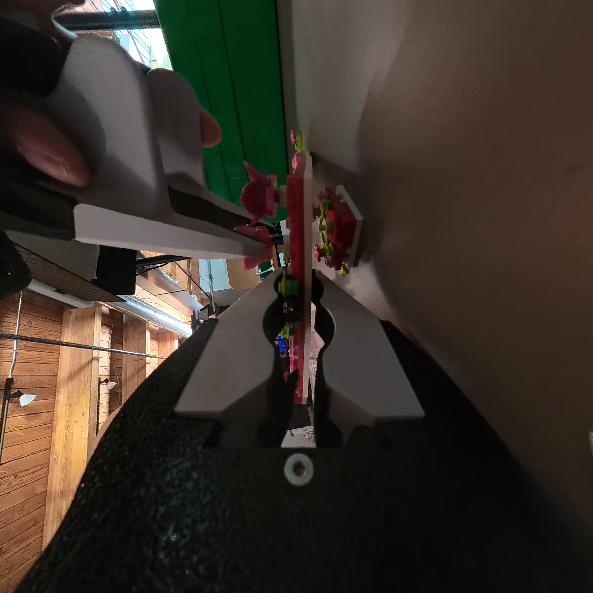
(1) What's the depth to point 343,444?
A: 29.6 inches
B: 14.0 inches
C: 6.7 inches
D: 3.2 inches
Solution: D
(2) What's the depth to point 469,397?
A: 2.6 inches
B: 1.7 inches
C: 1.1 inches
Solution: A
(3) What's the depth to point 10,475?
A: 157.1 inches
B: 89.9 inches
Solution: B
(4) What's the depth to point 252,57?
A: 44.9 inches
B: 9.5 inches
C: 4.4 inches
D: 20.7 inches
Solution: B
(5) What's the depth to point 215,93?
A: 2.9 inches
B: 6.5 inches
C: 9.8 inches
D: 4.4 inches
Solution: C
